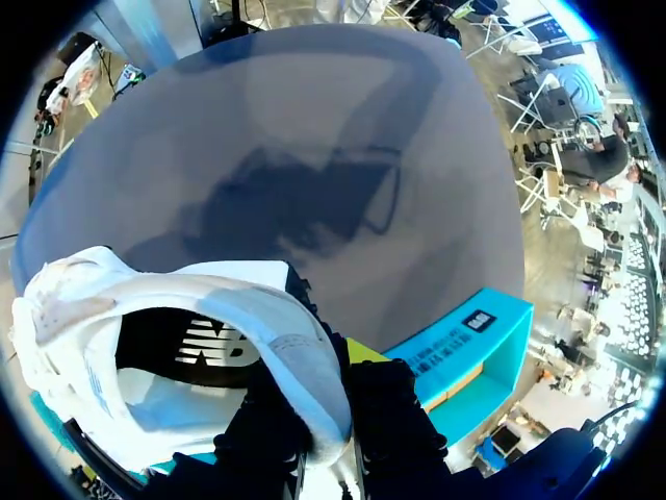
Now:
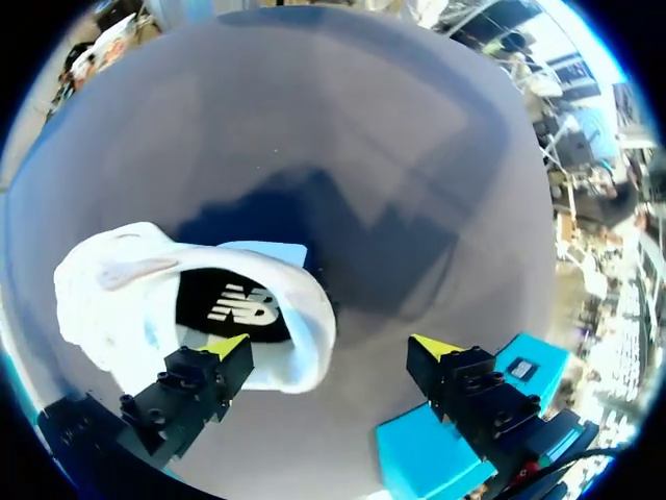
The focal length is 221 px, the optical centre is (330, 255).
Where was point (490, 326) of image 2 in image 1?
[439, 282]
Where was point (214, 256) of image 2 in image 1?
moved
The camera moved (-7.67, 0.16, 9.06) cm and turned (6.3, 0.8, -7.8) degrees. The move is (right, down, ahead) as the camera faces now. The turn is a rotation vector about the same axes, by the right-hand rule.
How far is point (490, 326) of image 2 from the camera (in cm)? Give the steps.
Match in image 1: (439, 282)
Lens distortion: too large to triangulate
Estimated depth ≈ 28.0 cm
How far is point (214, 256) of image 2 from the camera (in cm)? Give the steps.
Match in image 1: it moved, so can't triangulate
Estimated depth ≈ 10.4 cm
